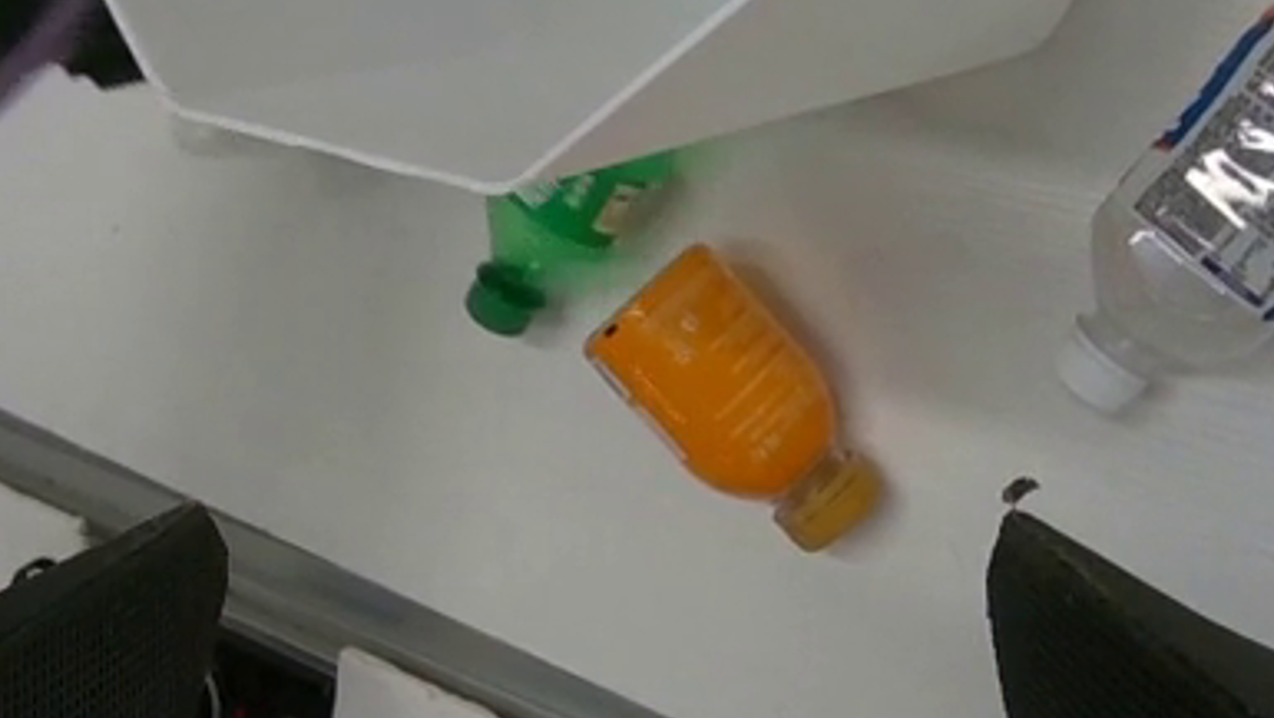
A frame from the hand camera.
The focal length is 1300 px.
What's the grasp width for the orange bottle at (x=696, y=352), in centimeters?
Maybe 5.9 cm.
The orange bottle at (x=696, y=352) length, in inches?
4.7 in, roughly.
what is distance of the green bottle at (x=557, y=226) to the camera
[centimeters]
It's about 49.9 cm away.
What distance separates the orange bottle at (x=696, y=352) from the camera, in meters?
0.465 m or so.
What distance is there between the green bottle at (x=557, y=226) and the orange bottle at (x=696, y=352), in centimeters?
I get 7.9 cm.
